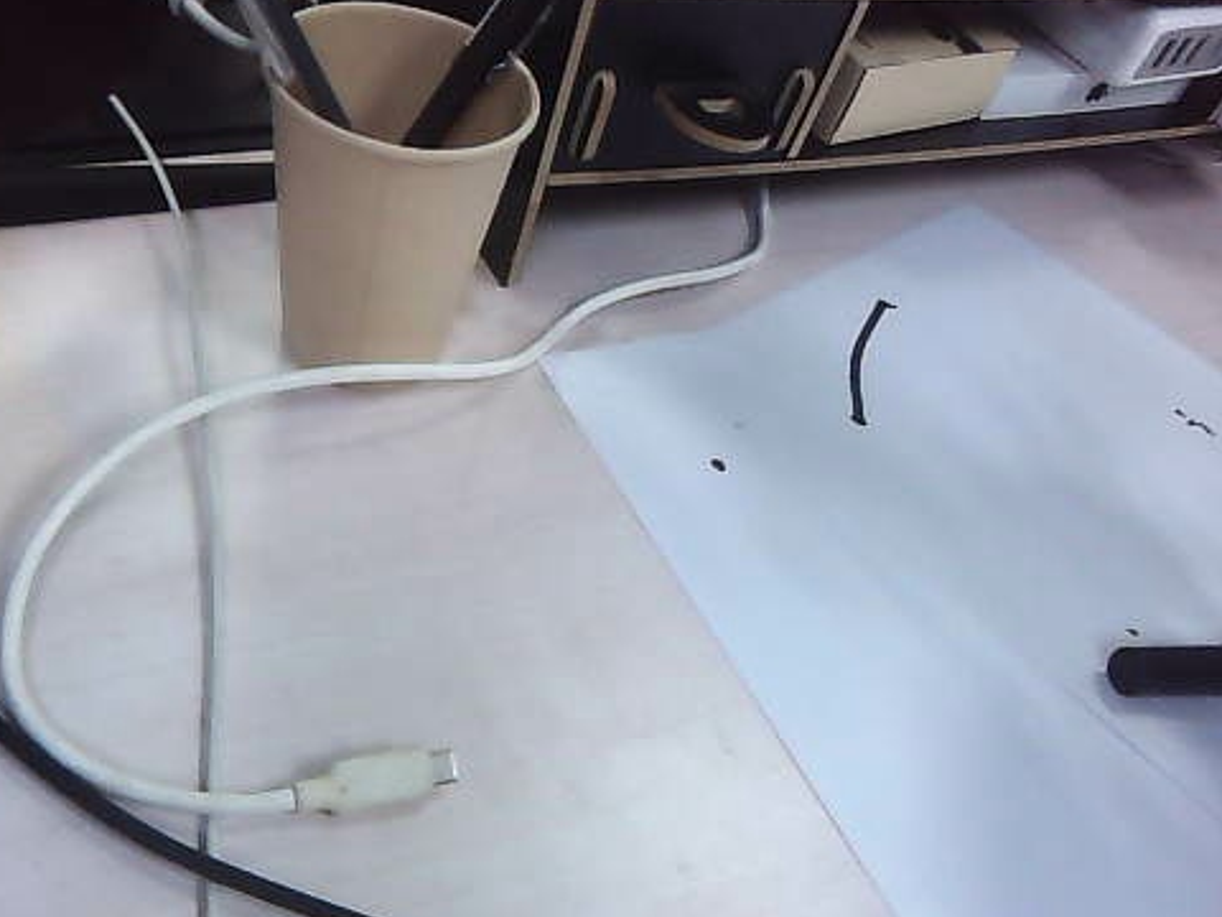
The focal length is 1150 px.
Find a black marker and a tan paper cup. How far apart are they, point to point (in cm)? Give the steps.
Black marker: at (439, 113), depth: about 33.3 cm
Tan paper cup: at (383, 222), depth: about 31.2 cm
Offset across the image: about 4.0 cm
Depth offset = 33.3 - 31.2 = 2.1 cm
Straight-line distance = sqrt(offset across the image^2 + depth offset^2) = sqrt(4.0^2 + 2.1^2) = 4.5 cm
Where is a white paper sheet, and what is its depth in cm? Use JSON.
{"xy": [920, 579], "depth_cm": 36.3}
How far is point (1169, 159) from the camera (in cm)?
59.0
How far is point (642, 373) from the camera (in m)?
0.400
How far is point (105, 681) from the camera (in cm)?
28.3
